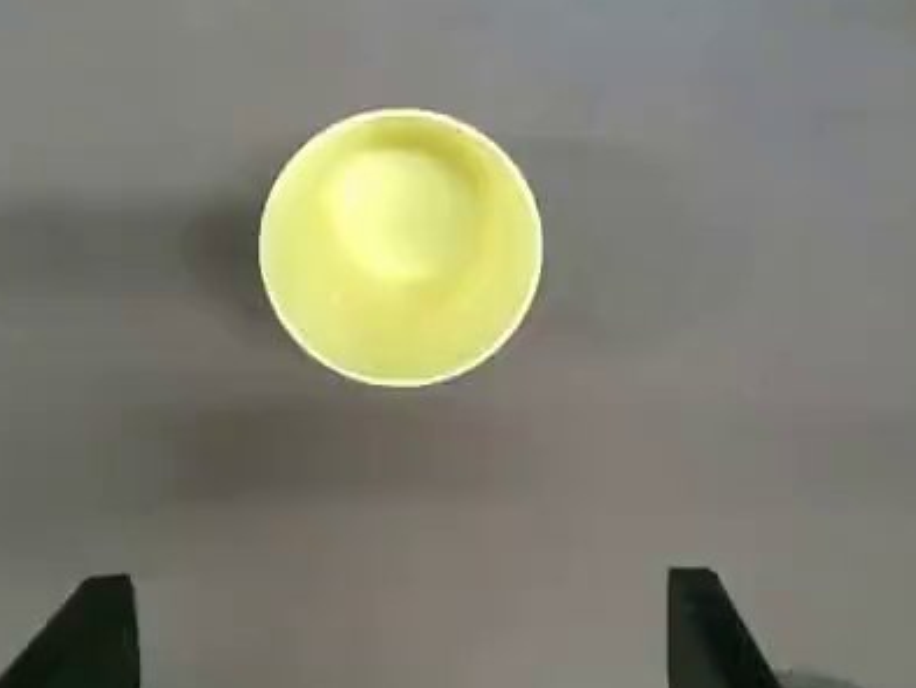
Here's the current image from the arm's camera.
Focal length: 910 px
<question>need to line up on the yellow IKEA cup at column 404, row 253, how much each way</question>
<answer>Left 1.2 cm, up 3.7 cm.</answer>
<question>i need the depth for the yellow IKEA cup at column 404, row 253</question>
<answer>31.8 cm.</answer>
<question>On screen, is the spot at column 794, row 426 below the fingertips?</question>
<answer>No.</answer>
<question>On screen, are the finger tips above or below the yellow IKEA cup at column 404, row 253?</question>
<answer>Below.</answer>
